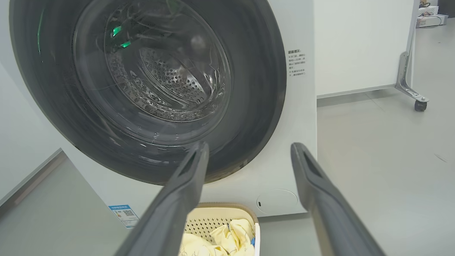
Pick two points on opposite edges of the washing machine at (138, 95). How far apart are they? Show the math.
True span ≈ 54.6 cm
Edges: (23, 95), (315, 95)
Span in the image = 315 - 23 = 292 px
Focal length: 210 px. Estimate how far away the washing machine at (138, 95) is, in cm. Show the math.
Depth = focal length * true span / span in the image = 210 * 54.6 / 292 = 39.3 cm
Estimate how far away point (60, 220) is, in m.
0.735
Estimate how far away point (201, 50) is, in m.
0.377
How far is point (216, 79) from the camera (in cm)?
40.6
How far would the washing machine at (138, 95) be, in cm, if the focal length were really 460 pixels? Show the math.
Depth = focal length * true span / span in the image = 460 * 54.6 / 292 = 86.0 cm
